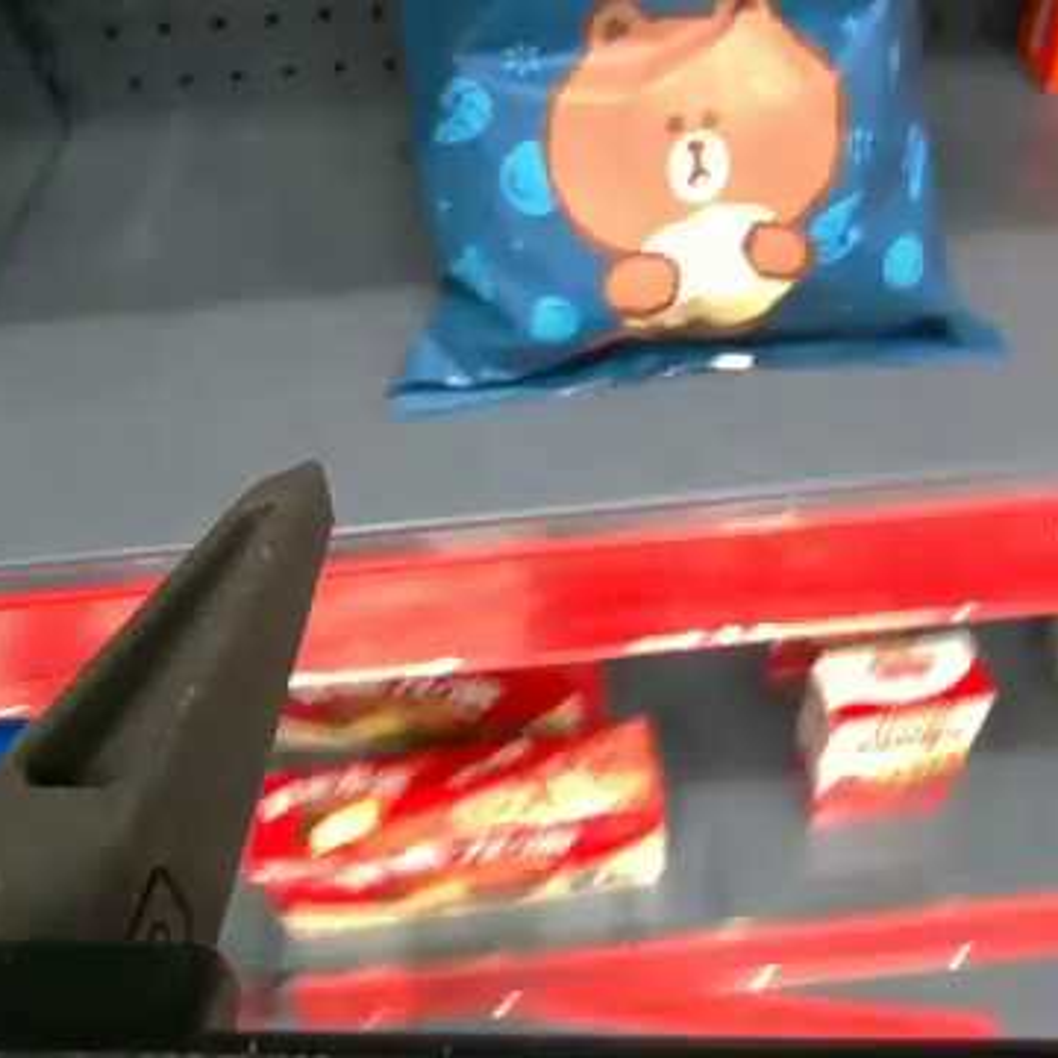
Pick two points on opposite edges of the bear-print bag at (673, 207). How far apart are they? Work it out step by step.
Real size: about 15.8 cm
Edge pixels: (427, 207), (936, 207)
Size in the image = 936 - 427 = 509 px
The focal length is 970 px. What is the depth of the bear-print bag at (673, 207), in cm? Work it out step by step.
Depth = focal length * real size / size in the image = 970 * 15.8 / 509 = 30.1 cm
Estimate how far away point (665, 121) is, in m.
0.270
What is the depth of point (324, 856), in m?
0.524
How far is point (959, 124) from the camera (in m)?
0.428
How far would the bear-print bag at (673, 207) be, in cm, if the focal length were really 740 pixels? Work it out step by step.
Depth = focal length * real size / size in the image = 740 * 15.8 / 509 = 23.0 cm
